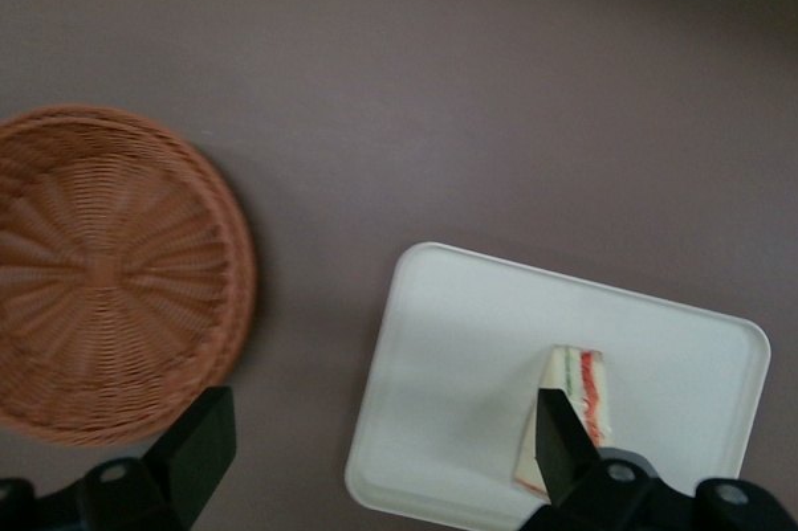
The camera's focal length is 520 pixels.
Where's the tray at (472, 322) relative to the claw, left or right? Right, I think.
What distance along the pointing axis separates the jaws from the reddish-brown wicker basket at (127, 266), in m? 0.310 metres from the fingertips.
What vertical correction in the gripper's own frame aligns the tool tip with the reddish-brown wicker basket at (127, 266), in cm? It's 3.3 centimetres down in the gripper's frame.
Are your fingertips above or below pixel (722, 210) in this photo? The fingertips appear below pixel (722, 210) in the photo.
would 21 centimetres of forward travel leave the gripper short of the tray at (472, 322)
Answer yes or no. yes
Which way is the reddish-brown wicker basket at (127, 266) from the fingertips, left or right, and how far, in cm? Maybe 26.4 centimetres to the left.
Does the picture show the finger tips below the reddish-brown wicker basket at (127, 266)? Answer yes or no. Yes.
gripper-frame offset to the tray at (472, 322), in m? Move 0.057 metres to the right, 0.092 metres down and 0.326 metres forward.
